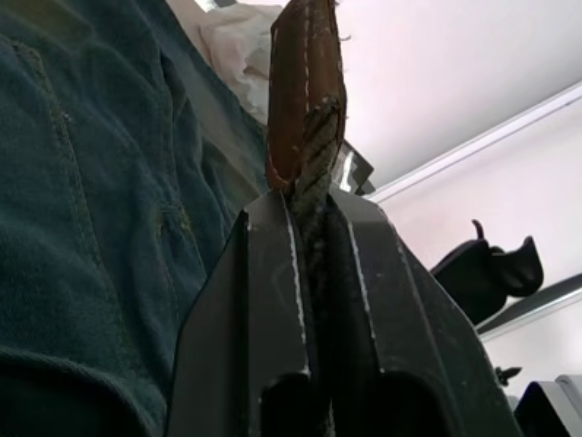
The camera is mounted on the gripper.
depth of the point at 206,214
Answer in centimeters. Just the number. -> 36.3
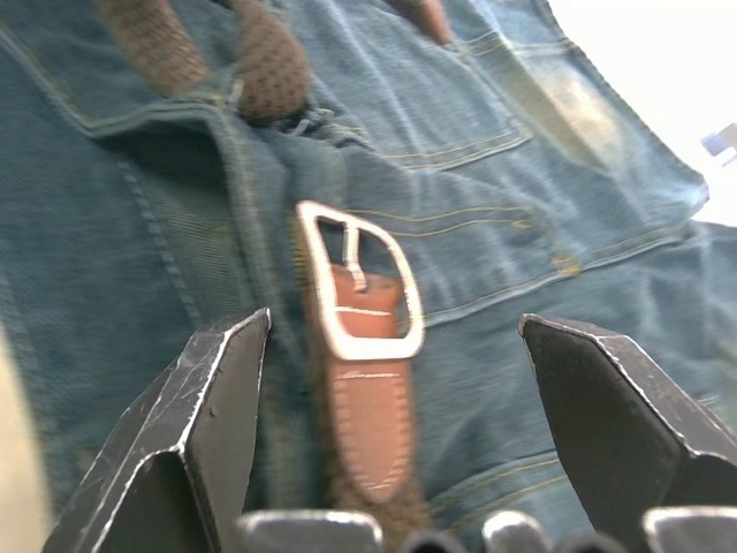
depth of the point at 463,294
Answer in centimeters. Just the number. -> 17.1
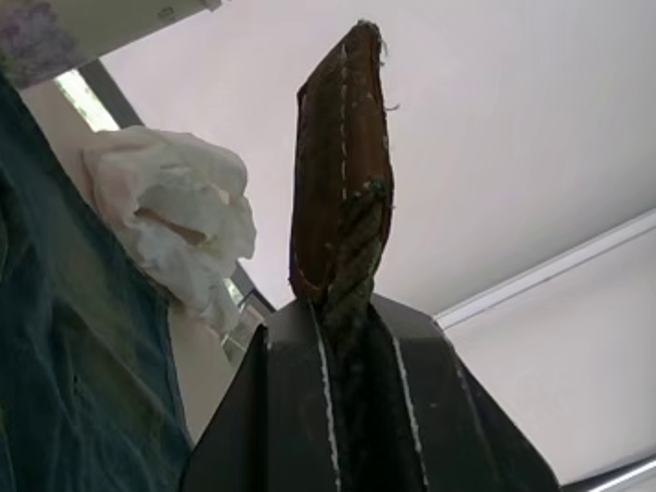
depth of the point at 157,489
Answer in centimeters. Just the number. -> 42.5
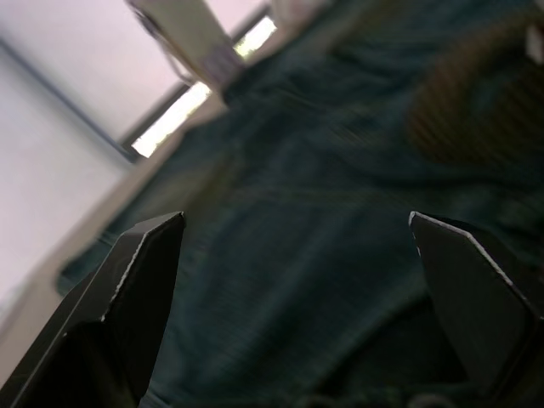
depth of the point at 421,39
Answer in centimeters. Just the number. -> 25.4
